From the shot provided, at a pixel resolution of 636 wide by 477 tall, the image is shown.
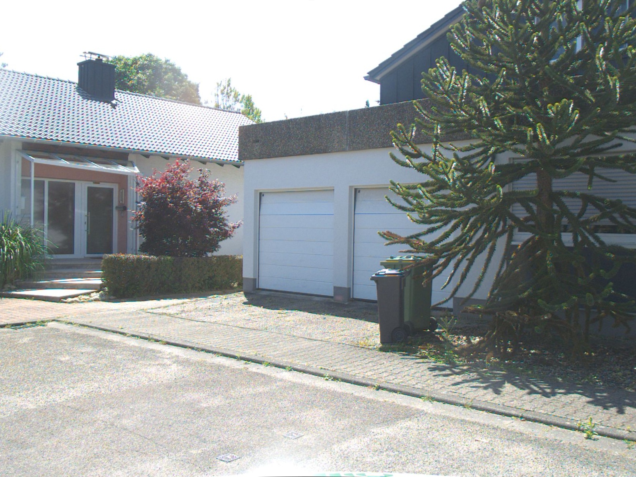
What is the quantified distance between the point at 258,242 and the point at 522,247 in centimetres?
690

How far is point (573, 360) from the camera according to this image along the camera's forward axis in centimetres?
751

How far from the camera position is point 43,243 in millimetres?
15150

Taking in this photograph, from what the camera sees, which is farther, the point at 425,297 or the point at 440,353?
the point at 425,297

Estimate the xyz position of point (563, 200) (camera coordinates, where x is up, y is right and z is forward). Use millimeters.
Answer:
(476, 3233, 8485)

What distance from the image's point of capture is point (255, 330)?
31.9 ft

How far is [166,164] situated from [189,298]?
635cm

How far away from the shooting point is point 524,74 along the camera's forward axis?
8.05 metres

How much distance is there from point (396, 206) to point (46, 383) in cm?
719

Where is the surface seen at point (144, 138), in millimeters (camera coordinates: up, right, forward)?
(2895, -5308, 19513)

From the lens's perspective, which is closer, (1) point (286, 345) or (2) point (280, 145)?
(1) point (286, 345)

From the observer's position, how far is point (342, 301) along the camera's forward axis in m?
12.6

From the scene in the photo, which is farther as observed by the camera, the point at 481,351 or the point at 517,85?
the point at 517,85

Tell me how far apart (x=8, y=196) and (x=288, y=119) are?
7.84 metres

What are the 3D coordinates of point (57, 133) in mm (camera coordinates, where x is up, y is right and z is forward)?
(2690, -7015, 17150)

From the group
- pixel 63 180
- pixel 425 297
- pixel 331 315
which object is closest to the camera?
pixel 425 297

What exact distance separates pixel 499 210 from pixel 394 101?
5912 millimetres

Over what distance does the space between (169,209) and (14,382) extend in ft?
33.6

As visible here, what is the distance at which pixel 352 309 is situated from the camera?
1163cm

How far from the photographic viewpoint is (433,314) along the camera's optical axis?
945 centimetres

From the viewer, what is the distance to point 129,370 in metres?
7.13

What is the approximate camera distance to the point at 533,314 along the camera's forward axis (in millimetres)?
7661

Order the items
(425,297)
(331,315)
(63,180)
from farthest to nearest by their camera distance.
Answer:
(63,180) > (331,315) > (425,297)
